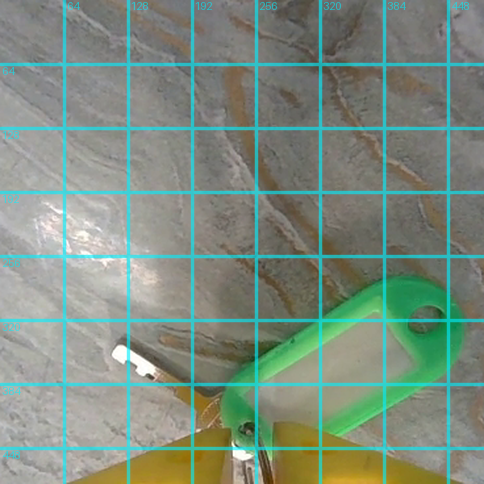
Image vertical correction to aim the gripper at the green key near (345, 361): Up.
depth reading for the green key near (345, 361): 9 cm.
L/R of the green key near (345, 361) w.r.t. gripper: Right.
